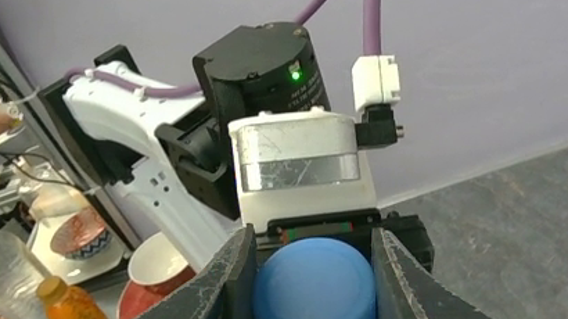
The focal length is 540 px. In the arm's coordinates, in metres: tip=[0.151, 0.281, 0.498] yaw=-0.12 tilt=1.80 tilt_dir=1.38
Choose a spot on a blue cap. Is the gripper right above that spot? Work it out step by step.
Blue cap: at (315, 307)
Going straight down, the gripper lands: below the picture
Offset right in the picture ≈ 0.000 m
Offset up in the picture ≈ -0.024 m, after correcting for the viewing angle (in raw pixels, the point is above the landing spot)
Picture right, in the arm's axes = (cos(yaw), sin(yaw)) = (cos(-0.12), sin(-0.12)) = (0.993, -0.120)
Picture up, in the arm's axes = (-sin(yaw), cos(yaw)) = (0.120, 0.993)
Move = offset right × picture right + offset up × picture up = 0.000 × (0.993, -0.120) + (-0.024) × (0.120, 0.993) = (-0.003, -0.024) m
New position = tip + move = (0.151, 0.281) + (-0.003, -0.024) = (0.148, 0.257) m
Length of the move = √((-0.003)² + (-0.024)²) = 0.024 m
Lined up (within 0.02 m)? 0.024 ≥ 0.02, so no
